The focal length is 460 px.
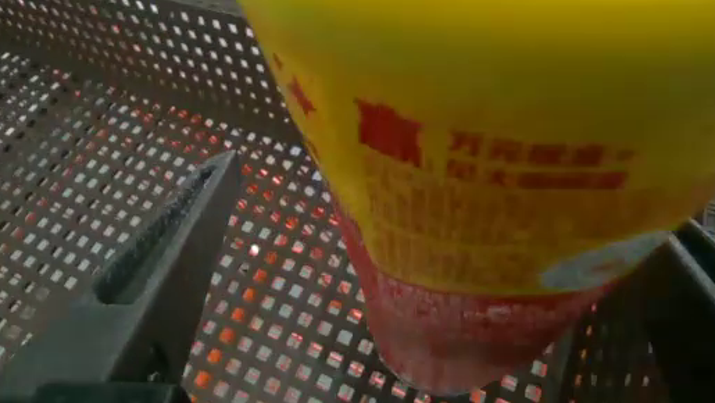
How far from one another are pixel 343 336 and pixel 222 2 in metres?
0.196

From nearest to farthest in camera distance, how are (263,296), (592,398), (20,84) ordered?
(592,398) → (263,296) → (20,84)

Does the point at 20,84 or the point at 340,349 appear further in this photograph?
the point at 20,84

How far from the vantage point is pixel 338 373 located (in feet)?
0.762

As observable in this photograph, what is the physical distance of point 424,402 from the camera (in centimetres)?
21.9

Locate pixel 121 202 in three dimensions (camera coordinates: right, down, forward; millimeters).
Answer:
(-150, 0, 294)

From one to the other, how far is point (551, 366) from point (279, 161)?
195 mm

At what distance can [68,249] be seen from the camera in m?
0.285

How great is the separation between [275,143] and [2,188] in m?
0.189

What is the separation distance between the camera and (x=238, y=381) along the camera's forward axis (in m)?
0.238

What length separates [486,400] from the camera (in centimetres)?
21.5

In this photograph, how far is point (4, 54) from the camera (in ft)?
1.239

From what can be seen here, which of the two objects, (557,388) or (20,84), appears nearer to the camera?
(557,388)

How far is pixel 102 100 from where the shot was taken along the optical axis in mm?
340

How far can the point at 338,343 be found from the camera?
0.238 m

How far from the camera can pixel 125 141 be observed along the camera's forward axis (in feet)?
1.042

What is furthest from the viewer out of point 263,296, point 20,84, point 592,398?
point 20,84

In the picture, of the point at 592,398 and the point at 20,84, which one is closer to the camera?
the point at 592,398

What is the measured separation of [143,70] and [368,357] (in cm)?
24.4

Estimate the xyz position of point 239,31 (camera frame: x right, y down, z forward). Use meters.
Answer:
(-0.066, -0.095, 0.256)

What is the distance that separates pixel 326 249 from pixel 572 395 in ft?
0.471

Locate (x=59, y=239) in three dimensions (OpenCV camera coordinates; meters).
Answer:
(-0.185, 0.024, 0.289)

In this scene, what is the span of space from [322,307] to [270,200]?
0.249ft
